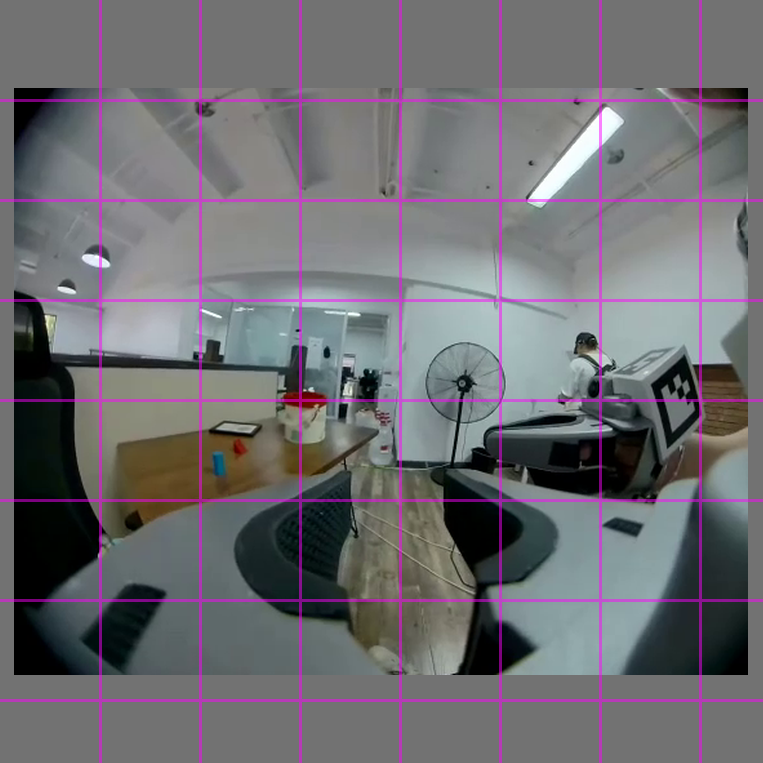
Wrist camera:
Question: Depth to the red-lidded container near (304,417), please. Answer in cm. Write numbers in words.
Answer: Seventy-six centimetres

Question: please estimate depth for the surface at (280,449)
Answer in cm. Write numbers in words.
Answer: Sixty-seven centimetres

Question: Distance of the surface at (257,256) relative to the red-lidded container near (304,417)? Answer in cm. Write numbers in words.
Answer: Two hundred fifty-three centimetres

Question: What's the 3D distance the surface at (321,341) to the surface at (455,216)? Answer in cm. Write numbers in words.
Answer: Three hundred thirty-one centimetres

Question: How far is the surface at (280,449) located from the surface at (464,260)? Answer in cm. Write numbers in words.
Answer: Two hundred fifty-six centimetres

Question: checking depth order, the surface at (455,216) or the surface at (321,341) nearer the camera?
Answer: The surface at (455,216)

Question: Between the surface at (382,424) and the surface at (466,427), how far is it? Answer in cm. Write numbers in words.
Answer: Ninety-seven centimetres

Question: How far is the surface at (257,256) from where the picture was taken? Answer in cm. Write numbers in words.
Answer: Two hundred four centimetres

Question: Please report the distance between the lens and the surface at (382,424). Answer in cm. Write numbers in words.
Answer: Two hundred twenty-six centimetres

